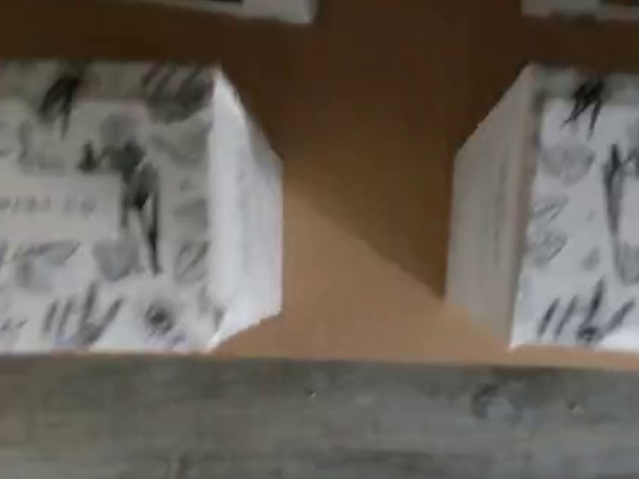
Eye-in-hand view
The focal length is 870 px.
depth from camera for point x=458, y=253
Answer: 333 millimetres
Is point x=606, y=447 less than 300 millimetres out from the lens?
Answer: Nope
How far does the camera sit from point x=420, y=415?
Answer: 445 millimetres
